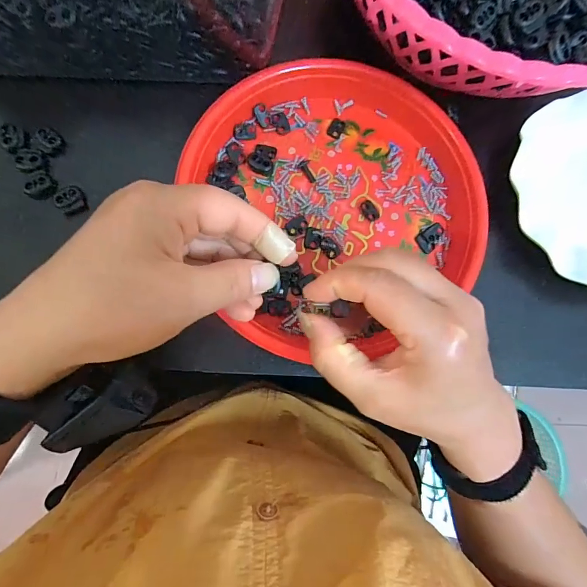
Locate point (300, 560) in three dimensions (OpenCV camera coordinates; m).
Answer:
(0.004, 0.136, 0.190)

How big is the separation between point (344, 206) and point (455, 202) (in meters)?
0.093

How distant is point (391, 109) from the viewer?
31.6 cm

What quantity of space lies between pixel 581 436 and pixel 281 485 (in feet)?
4.917

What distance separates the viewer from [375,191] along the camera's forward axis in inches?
12.17

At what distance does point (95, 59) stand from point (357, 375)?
29.2cm

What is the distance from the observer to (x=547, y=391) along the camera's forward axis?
1.375m

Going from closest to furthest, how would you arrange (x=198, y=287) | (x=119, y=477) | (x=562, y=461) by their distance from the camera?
(x=198, y=287)
(x=119, y=477)
(x=562, y=461)

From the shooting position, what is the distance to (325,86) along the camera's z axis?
0.315 metres

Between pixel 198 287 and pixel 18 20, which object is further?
pixel 18 20

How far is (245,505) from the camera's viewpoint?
21.2 centimetres

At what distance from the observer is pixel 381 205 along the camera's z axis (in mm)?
308

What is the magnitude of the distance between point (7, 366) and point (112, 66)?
23.8cm

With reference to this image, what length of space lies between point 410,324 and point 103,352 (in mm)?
139

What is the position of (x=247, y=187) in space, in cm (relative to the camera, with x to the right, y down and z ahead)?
(-3.7, -8.4, 29.7)

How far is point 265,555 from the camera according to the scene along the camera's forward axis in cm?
19.2

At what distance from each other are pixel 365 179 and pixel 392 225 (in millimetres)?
44

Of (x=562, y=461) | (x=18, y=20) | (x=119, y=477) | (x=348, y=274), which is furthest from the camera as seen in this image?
(x=562, y=461)

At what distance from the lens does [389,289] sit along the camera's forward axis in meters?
0.180

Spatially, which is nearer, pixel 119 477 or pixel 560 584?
pixel 119 477

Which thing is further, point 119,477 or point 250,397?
point 250,397

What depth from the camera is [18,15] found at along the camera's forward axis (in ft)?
0.800

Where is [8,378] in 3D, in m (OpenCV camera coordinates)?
(-0.119, 0.035, 0.156)
